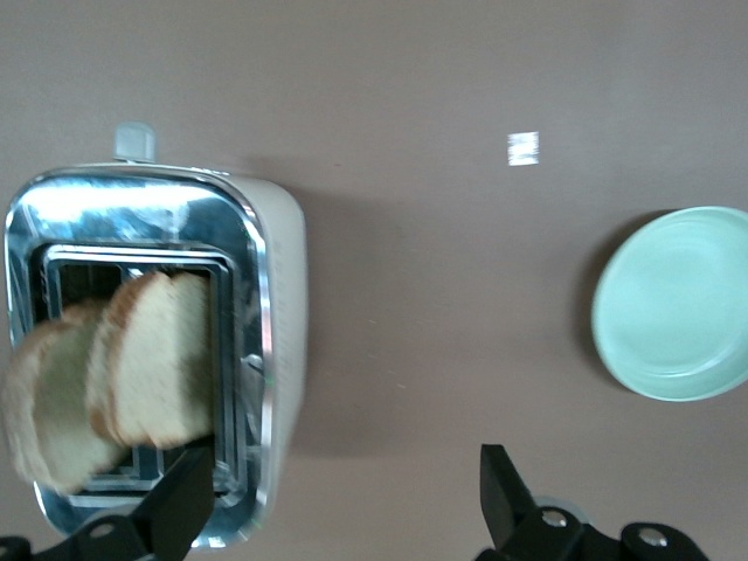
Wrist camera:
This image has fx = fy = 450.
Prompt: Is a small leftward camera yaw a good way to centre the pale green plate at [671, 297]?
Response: no

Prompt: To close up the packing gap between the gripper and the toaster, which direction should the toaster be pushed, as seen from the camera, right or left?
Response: right

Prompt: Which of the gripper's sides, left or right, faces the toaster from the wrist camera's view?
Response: left

